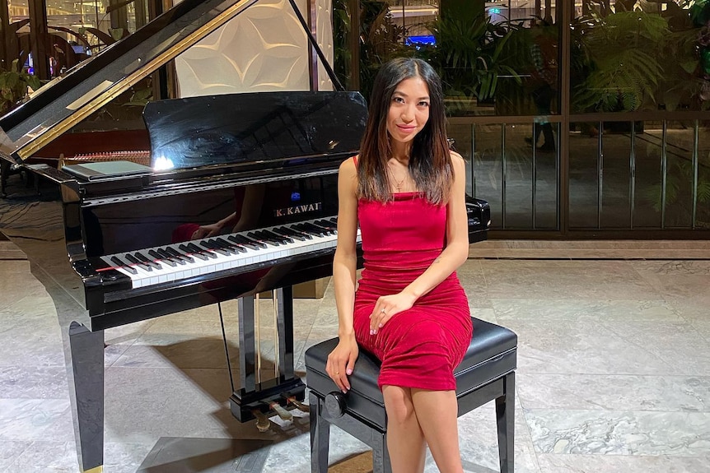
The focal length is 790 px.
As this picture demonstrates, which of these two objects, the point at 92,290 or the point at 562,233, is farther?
the point at 562,233

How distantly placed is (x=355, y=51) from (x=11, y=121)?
129 inches

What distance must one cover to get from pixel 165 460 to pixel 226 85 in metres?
2.36

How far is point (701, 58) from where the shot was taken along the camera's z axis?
5.34m

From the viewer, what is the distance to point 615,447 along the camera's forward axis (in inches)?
107

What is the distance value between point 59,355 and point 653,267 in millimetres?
3502

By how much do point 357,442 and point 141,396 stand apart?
1002 millimetres

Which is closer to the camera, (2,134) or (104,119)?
(2,134)

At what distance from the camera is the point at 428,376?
6.33 feet

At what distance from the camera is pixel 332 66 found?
5047 mm

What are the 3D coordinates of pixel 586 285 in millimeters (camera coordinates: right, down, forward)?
(1360, 286, 4641)

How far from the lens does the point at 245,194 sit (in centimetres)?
251

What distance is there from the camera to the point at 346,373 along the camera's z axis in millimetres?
2088

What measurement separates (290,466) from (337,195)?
93 cm

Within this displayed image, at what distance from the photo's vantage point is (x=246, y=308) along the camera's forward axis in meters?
2.79

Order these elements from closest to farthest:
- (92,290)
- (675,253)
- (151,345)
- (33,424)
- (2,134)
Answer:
1. (92,290)
2. (2,134)
3. (33,424)
4. (151,345)
5. (675,253)

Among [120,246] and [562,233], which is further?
[562,233]

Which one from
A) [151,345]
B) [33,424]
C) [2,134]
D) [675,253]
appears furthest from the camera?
[675,253]

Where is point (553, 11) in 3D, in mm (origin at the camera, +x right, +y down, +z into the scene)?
(1361, -1551, 5418)

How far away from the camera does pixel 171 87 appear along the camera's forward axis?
553 centimetres

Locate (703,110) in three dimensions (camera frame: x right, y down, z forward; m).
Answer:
(2.38, -0.86, 5.38)

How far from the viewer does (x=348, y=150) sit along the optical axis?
9.45 ft

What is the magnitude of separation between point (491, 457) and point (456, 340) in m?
0.77
